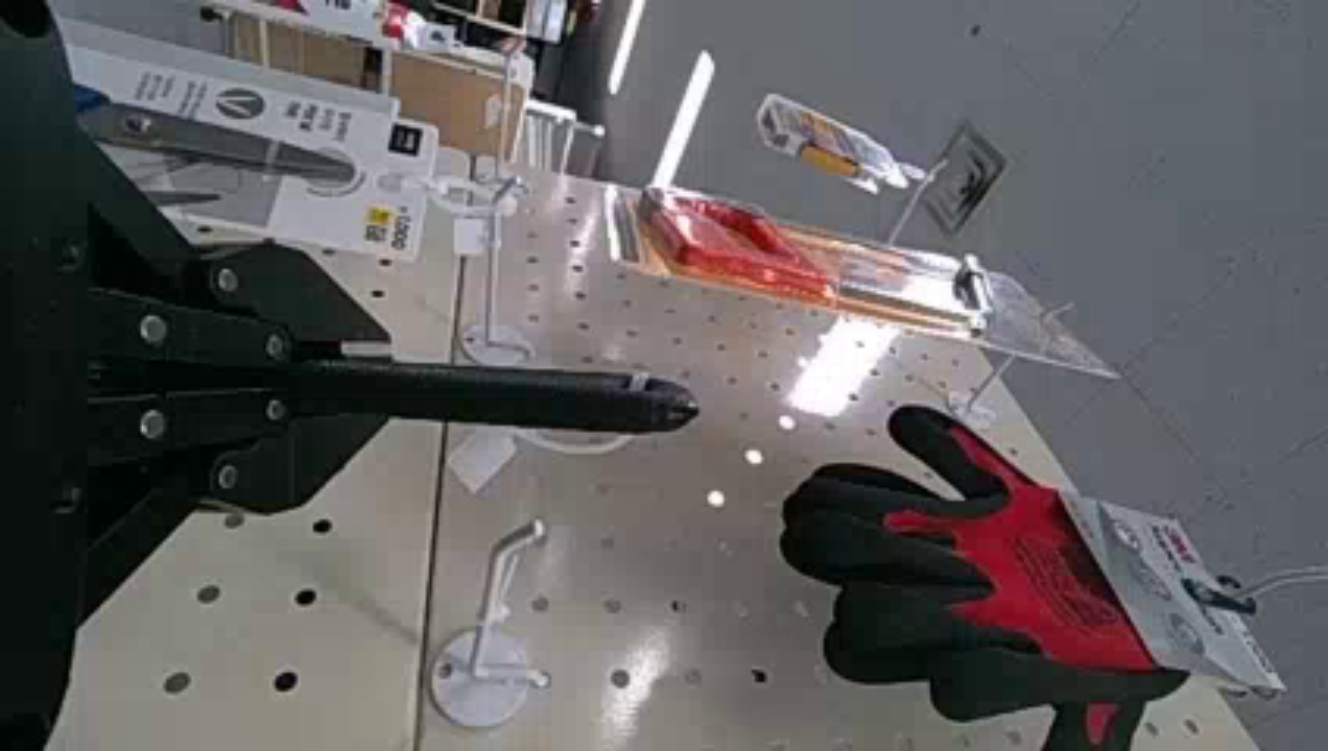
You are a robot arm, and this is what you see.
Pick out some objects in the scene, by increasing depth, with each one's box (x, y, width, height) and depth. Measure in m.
1. red and black glove: [780, 407, 407, 344], 0.210 m
2. white pegboard hook: [432, 519, 119, 210], 0.229 m
3. red packaged tool: [642, 188, 194, 116], 0.317 m
4. white pegboard hook: [464, 160, 72, 206], 0.350 m
5. white pegboard hook: [946, 304, 128, 125], 0.469 m

